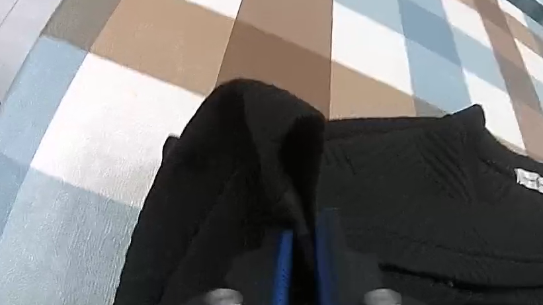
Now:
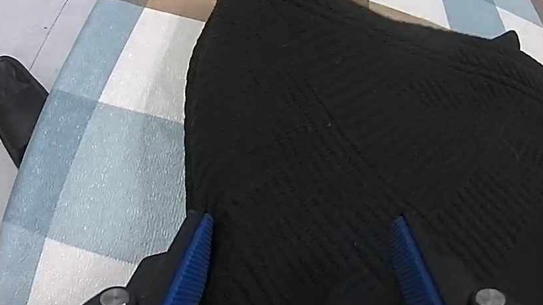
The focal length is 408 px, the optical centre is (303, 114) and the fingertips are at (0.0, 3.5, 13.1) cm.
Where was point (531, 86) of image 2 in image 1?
[490, 165]
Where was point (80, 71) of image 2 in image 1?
[14, 123]
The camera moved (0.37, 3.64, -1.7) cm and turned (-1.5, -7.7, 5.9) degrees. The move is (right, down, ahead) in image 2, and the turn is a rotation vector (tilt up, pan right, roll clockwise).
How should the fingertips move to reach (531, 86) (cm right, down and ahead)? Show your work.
In image 1: (490, 165)
Lens distortion: too large to triangulate
Depth by eye ≈ 27.9 cm
Right of the camera ≈ 17.6 cm
Down from the camera ≈ -2.2 cm
Offset = (right, down, depth) − fingertips = (17.6, -2.2, 27.9) − (0.0, 3.5, 13.1) = (17.6, -5.7, 14.8) cm
Between the fingers? no
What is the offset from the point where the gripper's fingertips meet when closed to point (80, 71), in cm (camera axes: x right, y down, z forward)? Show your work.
In image 1: (14, 123)
Lens distortion: too large to triangulate
Depth by eye ≈ 18.9 cm
Right of the camera ≈ -11.6 cm
Down from the camera ≈ -2.3 cm
Offset = (right, down, depth) − fingertips = (-11.6, -2.3, 18.9) − (0.0, 3.5, 13.1) = (-11.6, -5.8, 5.8) cm
Between the fingers? no
